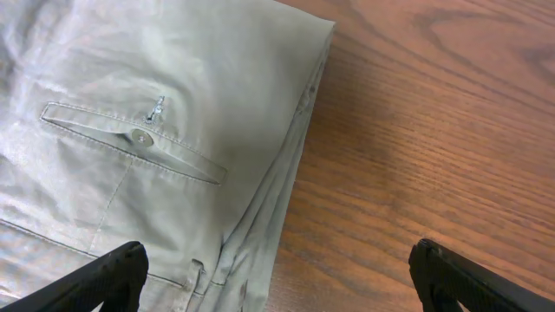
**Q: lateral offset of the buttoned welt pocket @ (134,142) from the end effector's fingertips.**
0.099 meters to the left.

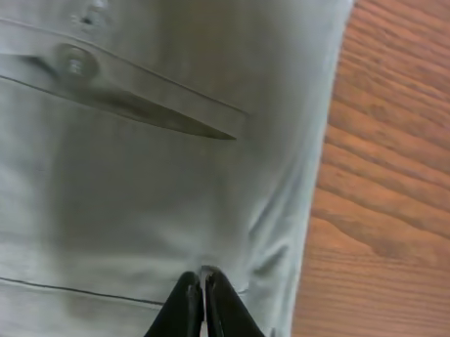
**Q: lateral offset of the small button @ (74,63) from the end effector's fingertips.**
0.047 meters to the left.

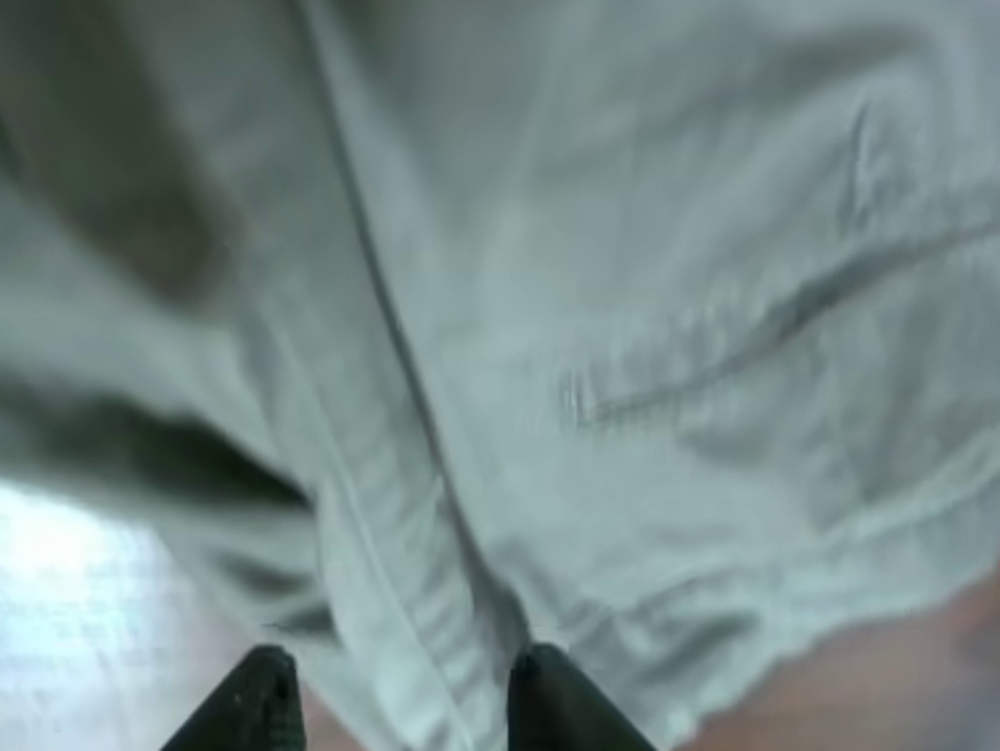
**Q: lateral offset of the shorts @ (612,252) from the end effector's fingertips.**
0.043 meters to the right.

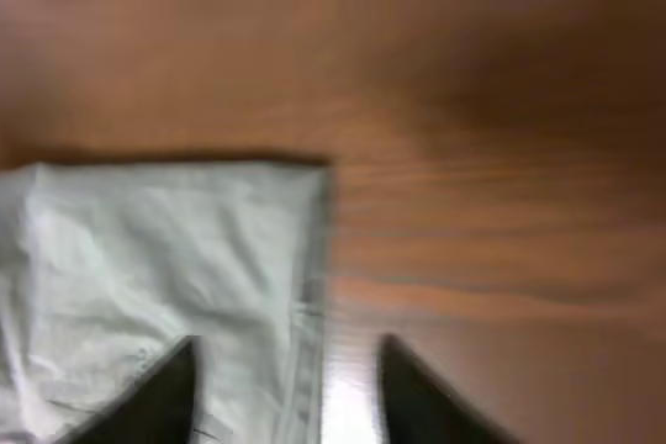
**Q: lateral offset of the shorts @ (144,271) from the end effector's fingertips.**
0.092 meters to the left.

